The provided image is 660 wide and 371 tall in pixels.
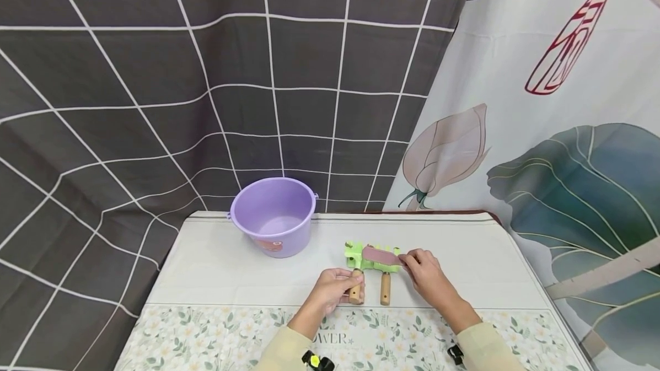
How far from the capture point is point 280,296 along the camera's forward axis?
64.4cm

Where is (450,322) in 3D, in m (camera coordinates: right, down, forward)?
(0.224, 0.284, 0.479)

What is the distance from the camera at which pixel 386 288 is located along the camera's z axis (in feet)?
2.12

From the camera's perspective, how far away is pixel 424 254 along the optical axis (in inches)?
22.24

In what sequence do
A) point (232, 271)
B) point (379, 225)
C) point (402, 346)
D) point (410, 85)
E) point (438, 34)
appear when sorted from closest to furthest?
1. point (438, 34)
2. point (410, 85)
3. point (402, 346)
4. point (232, 271)
5. point (379, 225)

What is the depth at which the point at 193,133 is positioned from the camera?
528mm

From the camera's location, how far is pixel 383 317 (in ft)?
2.00

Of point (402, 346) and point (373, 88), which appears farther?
point (402, 346)

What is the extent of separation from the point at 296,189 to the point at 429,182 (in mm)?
376

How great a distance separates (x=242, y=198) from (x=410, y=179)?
0.46 meters

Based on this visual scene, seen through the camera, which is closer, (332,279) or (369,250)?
(332,279)

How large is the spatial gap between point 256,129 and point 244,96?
87 millimetres

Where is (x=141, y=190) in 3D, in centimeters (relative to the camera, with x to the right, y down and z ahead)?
(-42.2, 1.3, 58.4)

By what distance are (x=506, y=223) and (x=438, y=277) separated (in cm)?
41.8

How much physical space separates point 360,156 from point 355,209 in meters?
0.24

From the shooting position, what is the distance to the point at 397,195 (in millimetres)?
778

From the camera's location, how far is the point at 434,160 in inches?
25.94

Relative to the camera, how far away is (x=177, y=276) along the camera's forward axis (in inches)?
26.13

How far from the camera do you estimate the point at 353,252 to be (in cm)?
66.0

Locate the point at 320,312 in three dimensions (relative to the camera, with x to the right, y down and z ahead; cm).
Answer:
(-1.8, 26.6, 48.5)

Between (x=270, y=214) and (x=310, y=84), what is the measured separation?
0.35 metres

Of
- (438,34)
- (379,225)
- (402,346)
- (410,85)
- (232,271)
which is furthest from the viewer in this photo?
(379,225)

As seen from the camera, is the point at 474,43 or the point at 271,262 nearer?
the point at 474,43
